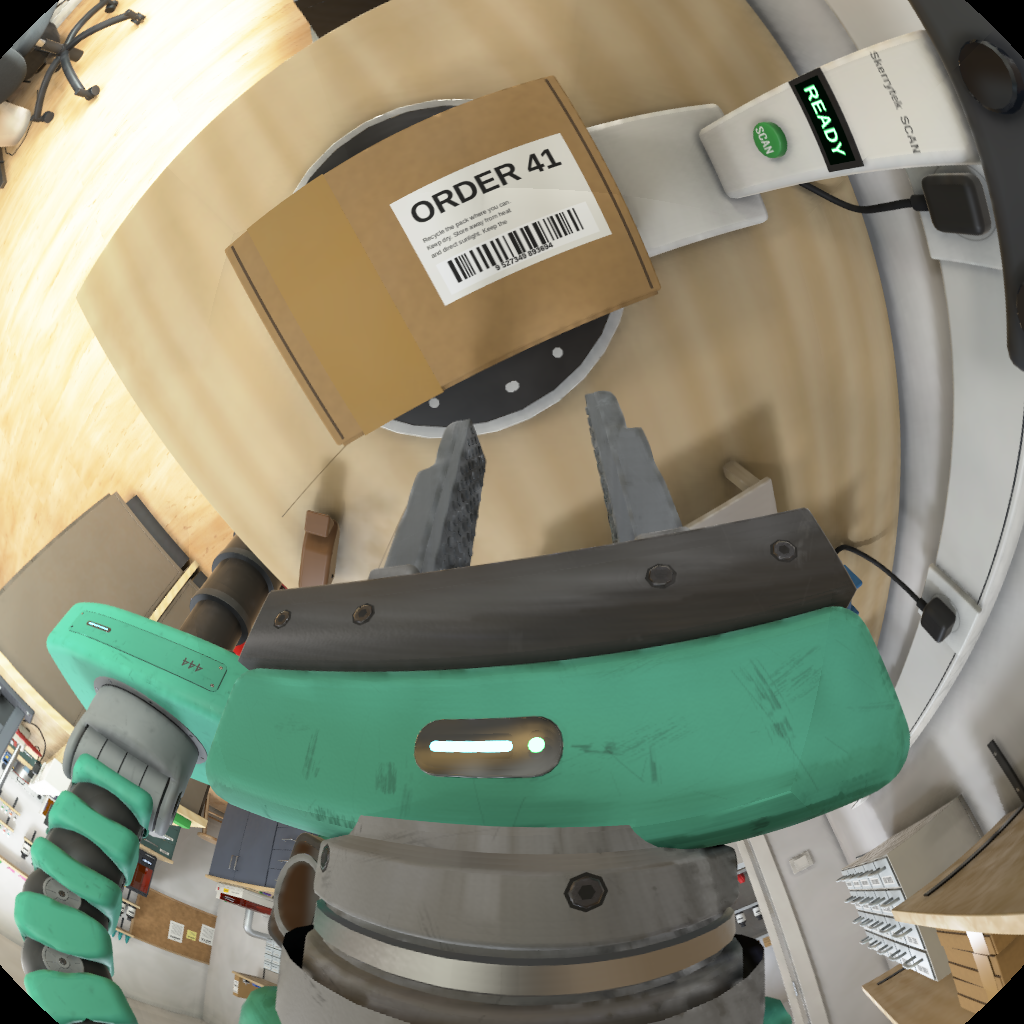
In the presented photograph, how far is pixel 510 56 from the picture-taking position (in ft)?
0.471

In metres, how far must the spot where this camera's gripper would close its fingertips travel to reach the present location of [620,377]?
0.139

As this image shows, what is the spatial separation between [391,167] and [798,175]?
18.5 centimetres

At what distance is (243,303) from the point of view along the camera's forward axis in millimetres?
208

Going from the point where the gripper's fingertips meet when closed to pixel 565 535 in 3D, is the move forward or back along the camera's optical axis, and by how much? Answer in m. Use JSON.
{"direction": "forward", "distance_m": 0.164}

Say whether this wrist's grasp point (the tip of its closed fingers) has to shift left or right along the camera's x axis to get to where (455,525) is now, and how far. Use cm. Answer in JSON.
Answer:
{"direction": "left", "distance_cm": 2.3}

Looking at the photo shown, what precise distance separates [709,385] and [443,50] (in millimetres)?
299

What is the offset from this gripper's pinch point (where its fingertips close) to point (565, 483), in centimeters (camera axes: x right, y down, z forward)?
(3.0, 1.0, 14.3)

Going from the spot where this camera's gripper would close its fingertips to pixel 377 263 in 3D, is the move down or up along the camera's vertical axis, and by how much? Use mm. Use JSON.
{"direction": "up", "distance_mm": 68}

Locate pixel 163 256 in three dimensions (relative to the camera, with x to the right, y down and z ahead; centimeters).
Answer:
(-24.8, -18.2, 17.7)

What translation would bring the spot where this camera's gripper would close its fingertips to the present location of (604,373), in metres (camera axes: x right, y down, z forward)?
(0.053, -0.060, 0.106)

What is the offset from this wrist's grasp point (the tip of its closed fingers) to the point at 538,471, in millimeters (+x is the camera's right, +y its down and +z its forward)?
(11, 2, 137)

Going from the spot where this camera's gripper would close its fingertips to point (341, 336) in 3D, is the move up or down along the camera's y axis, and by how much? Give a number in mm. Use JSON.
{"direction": "up", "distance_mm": 42}

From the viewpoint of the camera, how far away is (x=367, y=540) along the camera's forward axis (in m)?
0.301

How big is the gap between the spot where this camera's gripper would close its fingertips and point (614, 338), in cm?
13.8

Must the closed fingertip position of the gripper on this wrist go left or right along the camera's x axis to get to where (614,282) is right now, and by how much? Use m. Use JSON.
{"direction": "right", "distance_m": 0.035}

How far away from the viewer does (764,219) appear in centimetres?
18.4

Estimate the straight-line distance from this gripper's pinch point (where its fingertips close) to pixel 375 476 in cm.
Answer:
16.5

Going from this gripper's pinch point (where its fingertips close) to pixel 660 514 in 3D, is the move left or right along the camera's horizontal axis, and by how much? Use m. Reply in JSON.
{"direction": "right", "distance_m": 0.024}

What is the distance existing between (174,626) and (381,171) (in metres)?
1.587
